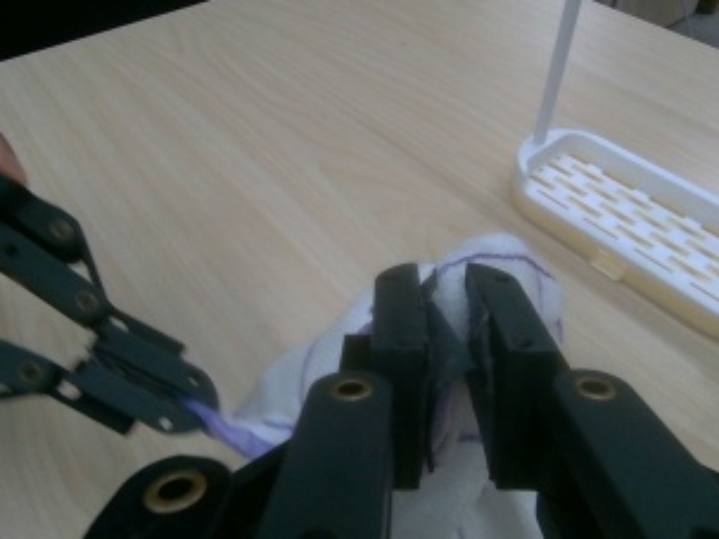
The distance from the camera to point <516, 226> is 29.3 cm.
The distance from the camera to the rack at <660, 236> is 26.6 cm.
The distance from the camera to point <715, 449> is 20.2 cm.
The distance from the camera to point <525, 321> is 8.2 cm.
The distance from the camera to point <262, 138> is 35.7 cm.
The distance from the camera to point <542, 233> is 28.7 cm.
